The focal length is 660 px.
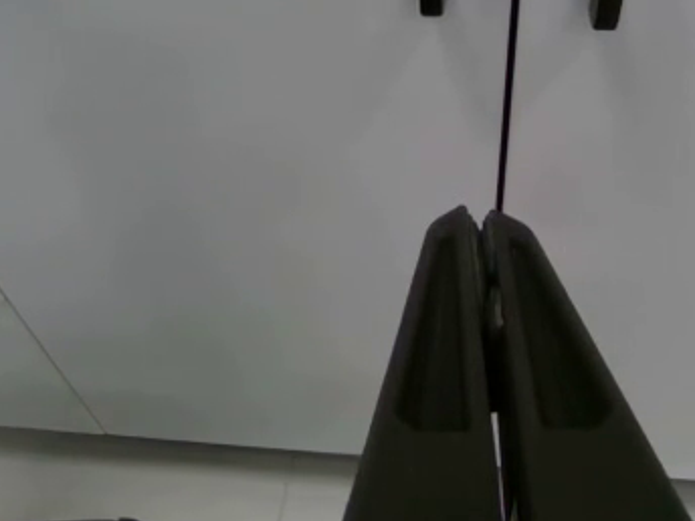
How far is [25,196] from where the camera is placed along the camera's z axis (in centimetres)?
45.5

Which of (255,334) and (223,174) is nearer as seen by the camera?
(223,174)

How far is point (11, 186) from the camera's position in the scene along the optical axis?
451mm

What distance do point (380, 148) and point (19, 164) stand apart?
231mm

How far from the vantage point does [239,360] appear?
55.3cm

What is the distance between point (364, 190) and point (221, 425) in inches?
13.58

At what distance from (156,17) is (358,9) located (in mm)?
102

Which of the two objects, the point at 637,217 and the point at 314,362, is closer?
the point at 637,217

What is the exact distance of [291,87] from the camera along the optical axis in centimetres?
34.8

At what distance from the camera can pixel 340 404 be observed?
57.7cm

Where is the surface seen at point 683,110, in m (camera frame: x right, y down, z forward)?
(0.167, -0.075, 0.306)

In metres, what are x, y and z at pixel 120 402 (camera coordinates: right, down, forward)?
(-0.210, 0.134, 0.648)

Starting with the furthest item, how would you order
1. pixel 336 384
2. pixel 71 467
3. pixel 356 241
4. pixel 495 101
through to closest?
pixel 71 467 → pixel 336 384 → pixel 356 241 → pixel 495 101

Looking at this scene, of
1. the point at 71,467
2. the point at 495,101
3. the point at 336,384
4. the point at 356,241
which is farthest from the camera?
the point at 71,467

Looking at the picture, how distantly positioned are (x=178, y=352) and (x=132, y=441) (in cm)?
28.6

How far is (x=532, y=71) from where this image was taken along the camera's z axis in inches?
12.19

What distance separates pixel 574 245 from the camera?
15.19 inches

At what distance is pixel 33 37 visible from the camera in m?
0.359

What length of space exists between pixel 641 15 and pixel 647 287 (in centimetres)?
18.8

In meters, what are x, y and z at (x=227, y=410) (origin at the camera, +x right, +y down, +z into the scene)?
(-0.107, 0.138, 0.621)

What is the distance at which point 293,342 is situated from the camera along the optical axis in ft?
1.704

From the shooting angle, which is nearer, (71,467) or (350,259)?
(350,259)

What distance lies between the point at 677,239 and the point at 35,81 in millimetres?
376
